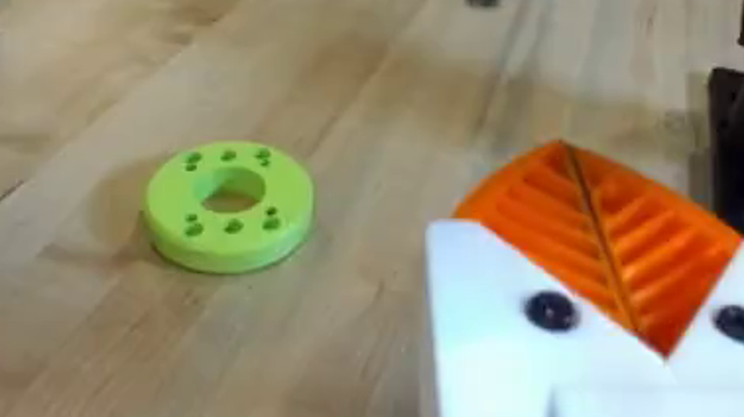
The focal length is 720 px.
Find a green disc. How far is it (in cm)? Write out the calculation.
Position in the image: (229, 203)
Opposite edges: (144, 207), (311, 207)
Apparent size = 311 − 144 = 167 px
Actual size ≈ 8.5 cm
Depth = focal length × actual size ÷ apparent size = 720 × 8.5 ÷ 167 = 36.6 cm
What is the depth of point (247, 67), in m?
0.519
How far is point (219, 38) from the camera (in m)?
0.548
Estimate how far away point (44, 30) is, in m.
0.533
